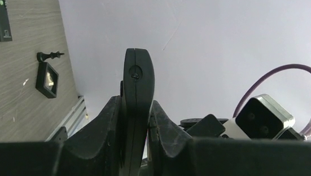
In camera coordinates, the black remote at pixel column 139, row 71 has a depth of 0.11 m.
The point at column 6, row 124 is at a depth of 0.43 m.
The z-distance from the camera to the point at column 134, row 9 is 0.77 m.
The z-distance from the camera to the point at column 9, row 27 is 0.44 m.
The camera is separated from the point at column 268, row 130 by 0.26 m.
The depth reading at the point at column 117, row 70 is 0.83 m.
